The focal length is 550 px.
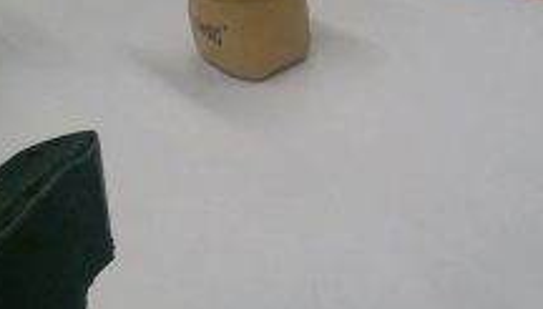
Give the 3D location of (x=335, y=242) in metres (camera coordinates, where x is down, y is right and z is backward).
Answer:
(0.039, 0.029, -0.247)

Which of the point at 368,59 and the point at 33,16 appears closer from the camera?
the point at 368,59

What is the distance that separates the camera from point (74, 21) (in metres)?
0.460

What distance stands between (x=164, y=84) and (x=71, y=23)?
144mm

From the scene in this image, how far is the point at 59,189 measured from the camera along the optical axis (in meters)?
0.078

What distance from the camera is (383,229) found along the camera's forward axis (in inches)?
9.81

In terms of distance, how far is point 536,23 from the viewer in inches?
15.03

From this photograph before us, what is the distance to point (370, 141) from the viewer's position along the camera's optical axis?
299 millimetres

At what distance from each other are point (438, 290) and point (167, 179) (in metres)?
0.147

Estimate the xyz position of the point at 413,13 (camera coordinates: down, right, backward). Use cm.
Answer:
(-11.0, 11.1, -41.3)

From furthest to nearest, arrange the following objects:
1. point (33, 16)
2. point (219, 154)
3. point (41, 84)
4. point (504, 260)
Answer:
point (33, 16), point (41, 84), point (219, 154), point (504, 260)

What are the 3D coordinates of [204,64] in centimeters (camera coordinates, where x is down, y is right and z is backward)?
(-6.4, -4.6, -38.4)

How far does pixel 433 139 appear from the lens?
29.4 cm

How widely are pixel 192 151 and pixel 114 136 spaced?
5.2 centimetres

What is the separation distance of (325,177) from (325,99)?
2.78 inches

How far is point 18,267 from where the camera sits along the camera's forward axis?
70 mm

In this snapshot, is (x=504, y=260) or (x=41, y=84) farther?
(x=41, y=84)

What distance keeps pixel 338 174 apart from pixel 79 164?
20.8 cm

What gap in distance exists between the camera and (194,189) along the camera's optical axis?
0.284 metres

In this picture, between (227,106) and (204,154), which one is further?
(227,106)

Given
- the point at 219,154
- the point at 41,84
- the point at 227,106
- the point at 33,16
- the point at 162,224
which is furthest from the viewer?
the point at 33,16

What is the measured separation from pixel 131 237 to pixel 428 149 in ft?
0.513

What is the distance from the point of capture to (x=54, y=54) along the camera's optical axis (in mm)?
417
